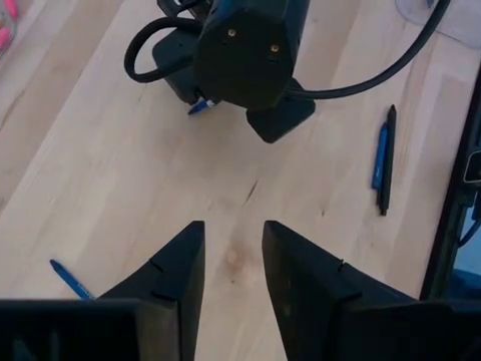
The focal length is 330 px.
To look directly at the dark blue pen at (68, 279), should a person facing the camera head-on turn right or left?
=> right
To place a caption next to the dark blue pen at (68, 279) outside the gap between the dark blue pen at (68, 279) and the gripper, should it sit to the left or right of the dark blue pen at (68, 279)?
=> left
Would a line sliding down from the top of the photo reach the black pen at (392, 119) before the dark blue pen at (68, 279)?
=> yes
